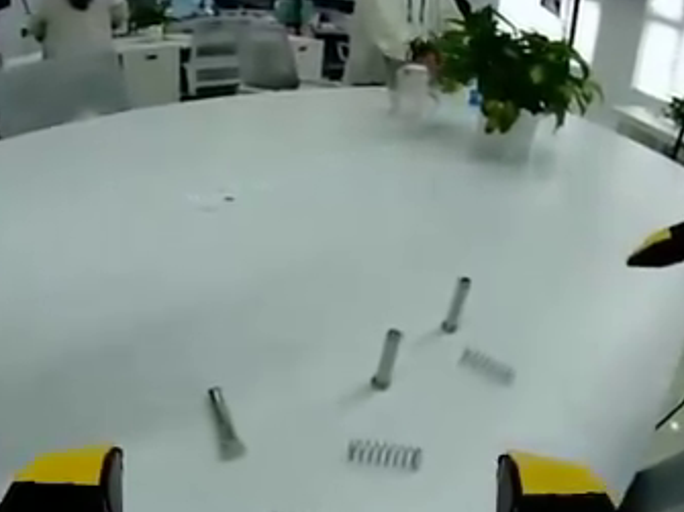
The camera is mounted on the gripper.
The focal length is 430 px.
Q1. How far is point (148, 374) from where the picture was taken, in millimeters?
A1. 321 mm

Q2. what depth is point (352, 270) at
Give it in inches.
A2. 19.1 in

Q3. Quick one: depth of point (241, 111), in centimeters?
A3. 101.3 cm

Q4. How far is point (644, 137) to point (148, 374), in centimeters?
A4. 365.3 cm

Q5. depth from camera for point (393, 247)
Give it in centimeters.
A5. 53.6 cm

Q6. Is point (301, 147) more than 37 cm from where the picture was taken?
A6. yes

